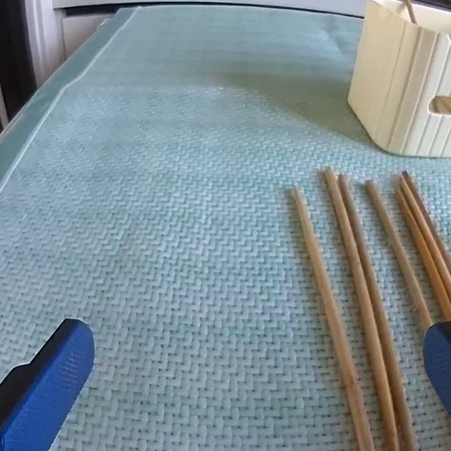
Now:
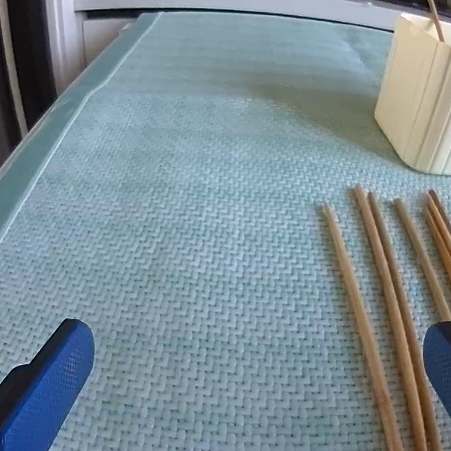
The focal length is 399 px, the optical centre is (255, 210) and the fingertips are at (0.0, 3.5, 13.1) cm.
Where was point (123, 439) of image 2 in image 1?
[87, 422]
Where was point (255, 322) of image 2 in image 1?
[219, 304]
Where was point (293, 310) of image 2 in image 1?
[258, 292]
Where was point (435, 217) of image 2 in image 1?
[408, 198]
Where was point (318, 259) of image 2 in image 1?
[285, 242]
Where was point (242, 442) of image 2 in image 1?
[204, 425]
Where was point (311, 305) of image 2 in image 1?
[277, 287]
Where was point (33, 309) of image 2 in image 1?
[4, 297]
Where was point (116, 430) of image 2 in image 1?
[80, 412]
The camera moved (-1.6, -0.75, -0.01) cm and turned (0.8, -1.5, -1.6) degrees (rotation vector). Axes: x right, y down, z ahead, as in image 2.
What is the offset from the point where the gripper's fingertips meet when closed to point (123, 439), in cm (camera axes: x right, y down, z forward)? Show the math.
In image 1: (87, 422)
Lens distortion: too large to triangulate
Estimated depth ≈ 15.7 cm
Right of the camera ≈ -6.2 cm
Down from the camera ≈ 10.8 cm
From the fingertips = (right, down, depth) - fingertips = (-6.2, 10.8, 15.7) - (0.0, 3.5, 13.1) = (-6.2, 7.3, 2.6) cm
Would closing now pinch that exact spot? no
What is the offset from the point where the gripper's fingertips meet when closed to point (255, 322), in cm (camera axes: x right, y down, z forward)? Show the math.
In image 1: (219, 304)
Lens distortion: small
With the camera's turn undone = (219, 304) rotated by (-0.8, 1.5, 1.6) degrees = (227, 309)
Disparity in x = 227 - 255 = -28 px
Pixels from centre = 227 - 255 = -28 px
Depth = (focal length · move right - pixels from centre · move ahead) / disparity = (399 · (-1.6) - (-28) · (-0.01)) / (-28) = (-638.4 - 0.28) / (-28) = -638.68 / (-28) = 22.8 cm
Right of the camera ≈ 0.0 cm
Down from the camera ≈ 6.6 cm
From the fingertips = (right, down, depth) - fingertips = (0.0, 6.6, 22.8) - (0.0, 3.5, 13.1) = (0.0, 3.1, 9.7) cm
Would closing now pinch that exact spot? no
